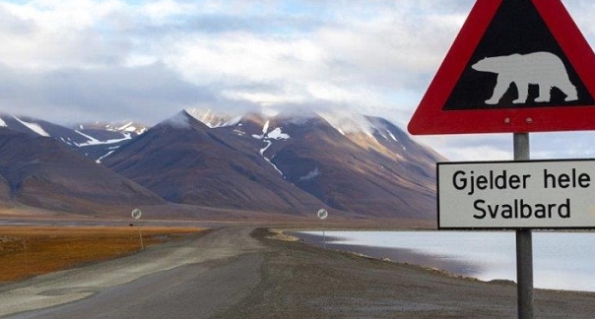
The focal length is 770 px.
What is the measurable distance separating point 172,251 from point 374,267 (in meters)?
15.3

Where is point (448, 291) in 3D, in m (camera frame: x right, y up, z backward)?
(4.97, -4.35, -25.36)

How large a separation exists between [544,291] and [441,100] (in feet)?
76.8

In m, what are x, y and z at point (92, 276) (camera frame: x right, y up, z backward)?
(-7.93, -4.51, -30.16)

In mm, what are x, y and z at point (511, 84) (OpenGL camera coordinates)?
(1294, 455, -4631)

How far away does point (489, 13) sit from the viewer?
15.7 feet

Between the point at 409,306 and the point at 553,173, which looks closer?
the point at 553,173

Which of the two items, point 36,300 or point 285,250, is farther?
point 285,250

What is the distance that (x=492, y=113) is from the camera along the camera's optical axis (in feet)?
15.3

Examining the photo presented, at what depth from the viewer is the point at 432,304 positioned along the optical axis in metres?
20.1

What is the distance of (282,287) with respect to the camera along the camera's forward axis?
80.8 feet

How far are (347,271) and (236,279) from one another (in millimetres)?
8168

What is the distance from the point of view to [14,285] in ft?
93.5

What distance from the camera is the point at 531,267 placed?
4605 millimetres

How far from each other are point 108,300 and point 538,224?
56.7 feet

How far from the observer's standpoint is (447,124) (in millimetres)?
4777

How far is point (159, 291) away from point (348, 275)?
11.2 meters

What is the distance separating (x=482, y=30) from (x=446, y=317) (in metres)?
12.6

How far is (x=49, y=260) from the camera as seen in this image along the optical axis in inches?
1981

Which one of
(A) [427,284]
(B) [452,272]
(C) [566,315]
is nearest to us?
(C) [566,315]

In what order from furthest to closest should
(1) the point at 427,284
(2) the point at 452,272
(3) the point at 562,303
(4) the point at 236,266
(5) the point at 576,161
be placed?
(2) the point at 452,272 → (4) the point at 236,266 → (1) the point at 427,284 → (3) the point at 562,303 → (5) the point at 576,161

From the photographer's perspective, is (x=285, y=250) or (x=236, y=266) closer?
(x=236, y=266)

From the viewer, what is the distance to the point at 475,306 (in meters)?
19.8
